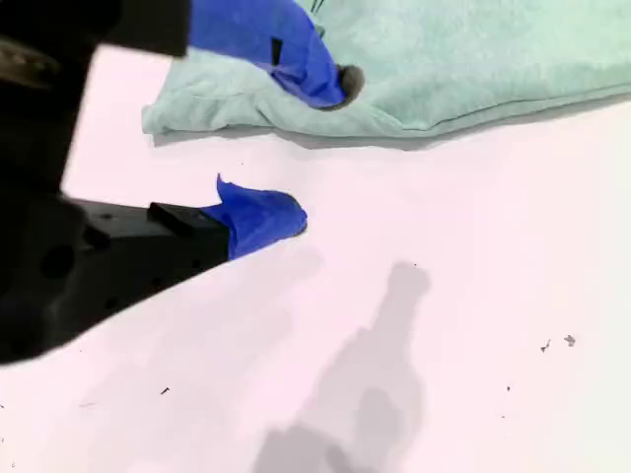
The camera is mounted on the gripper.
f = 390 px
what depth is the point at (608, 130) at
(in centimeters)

About 12.8 cm.

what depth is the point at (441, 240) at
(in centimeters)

About 14.3 cm.

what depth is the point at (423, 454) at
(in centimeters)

About 11.7 cm.

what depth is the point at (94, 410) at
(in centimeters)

About 20.2 cm.

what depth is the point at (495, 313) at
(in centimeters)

About 12.3 cm.

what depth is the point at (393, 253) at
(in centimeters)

About 15.1 cm.

